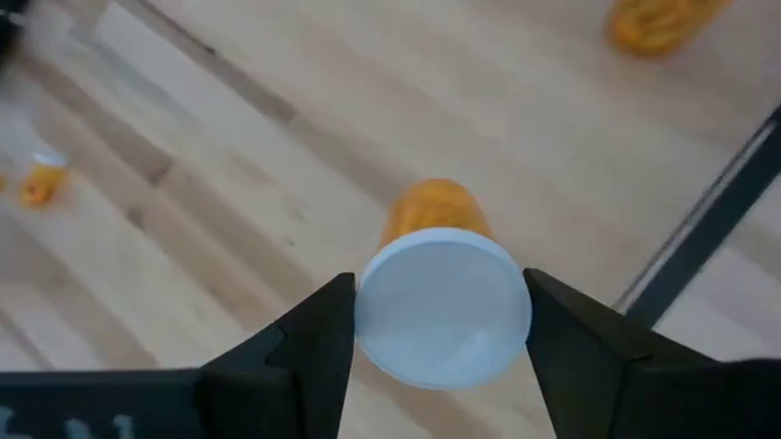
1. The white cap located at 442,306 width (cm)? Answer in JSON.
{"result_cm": 4.2}
